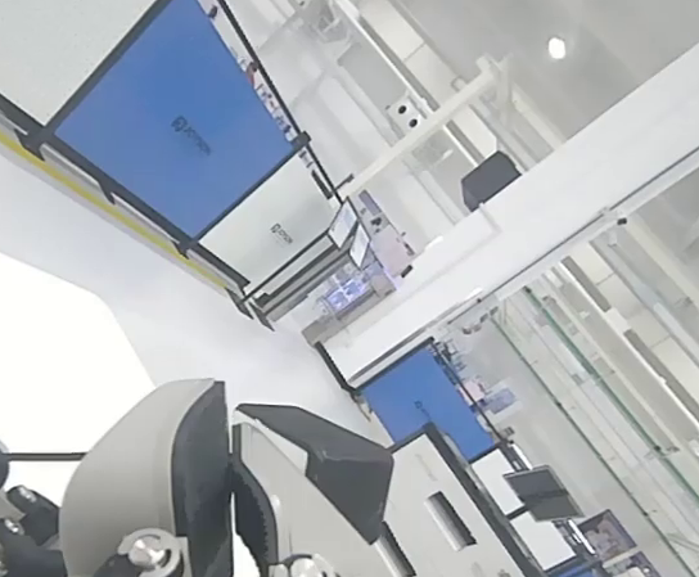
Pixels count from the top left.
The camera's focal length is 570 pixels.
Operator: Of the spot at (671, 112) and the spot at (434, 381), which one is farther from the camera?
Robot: Between the spot at (434, 381) and the spot at (671, 112), the greater distance from the camera belongs to the spot at (434, 381).
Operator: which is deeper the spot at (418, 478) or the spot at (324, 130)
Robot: In this photo, of the spot at (418, 478) and the spot at (324, 130), the more distant one is the spot at (324, 130).
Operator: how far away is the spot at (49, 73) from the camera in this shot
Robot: The distance between the lens and the spot at (49, 73) is 199 centimetres.
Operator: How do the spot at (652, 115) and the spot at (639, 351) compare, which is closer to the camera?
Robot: Of the two, the spot at (652, 115) and the spot at (639, 351), the one nearest the camera is the spot at (652, 115).
